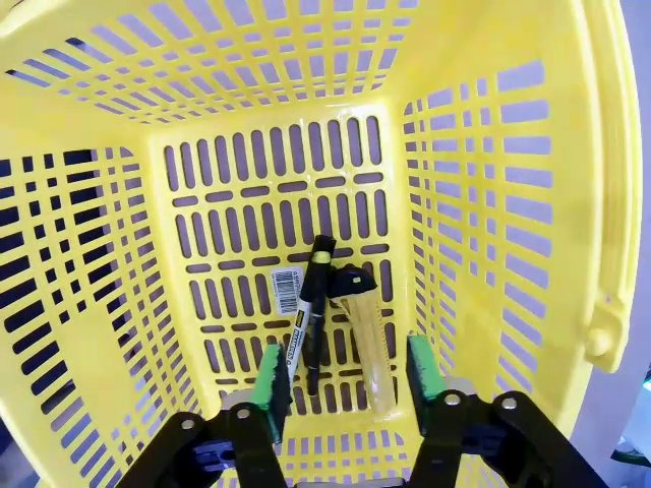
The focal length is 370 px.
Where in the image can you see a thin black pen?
[316, 305]

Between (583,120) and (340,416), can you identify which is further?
(340,416)

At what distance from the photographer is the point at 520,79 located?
10.8 centimetres

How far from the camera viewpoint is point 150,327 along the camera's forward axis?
244 mm

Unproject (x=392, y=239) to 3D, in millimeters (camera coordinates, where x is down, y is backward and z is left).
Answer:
(-5, -272, -51)

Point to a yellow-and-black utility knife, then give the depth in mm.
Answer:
(366, 342), 281 mm

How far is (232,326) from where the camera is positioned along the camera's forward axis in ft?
0.958

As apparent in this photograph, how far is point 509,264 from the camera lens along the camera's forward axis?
0.456 ft

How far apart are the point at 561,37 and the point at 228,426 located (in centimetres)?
15.2

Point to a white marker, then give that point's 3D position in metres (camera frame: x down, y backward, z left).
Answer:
[299, 330], at (0.066, -0.281, 0.019)

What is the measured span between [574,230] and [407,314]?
0.655ft

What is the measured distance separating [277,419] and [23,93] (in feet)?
0.566

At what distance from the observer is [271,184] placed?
10.28 inches

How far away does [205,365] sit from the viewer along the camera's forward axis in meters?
0.302

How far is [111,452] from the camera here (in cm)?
17.6

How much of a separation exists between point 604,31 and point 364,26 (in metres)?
0.093

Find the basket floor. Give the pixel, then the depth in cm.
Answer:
(233, 233), 27.2 cm

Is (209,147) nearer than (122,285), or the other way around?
(122,285)

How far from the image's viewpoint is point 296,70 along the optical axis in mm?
174

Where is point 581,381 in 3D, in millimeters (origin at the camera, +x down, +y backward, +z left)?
(48, -102, -92)
